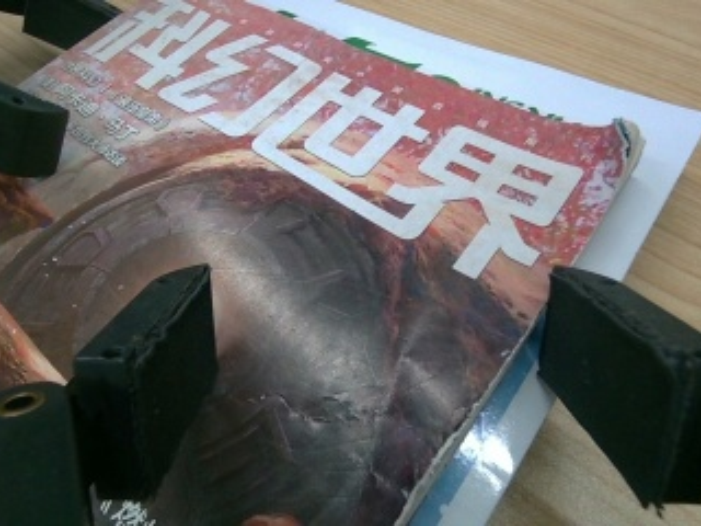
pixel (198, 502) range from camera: 9 cm
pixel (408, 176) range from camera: 13 cm
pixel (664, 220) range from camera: 15 cm
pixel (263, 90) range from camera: 15 cm
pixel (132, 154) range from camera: 14 cm
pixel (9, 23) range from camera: 24 cm
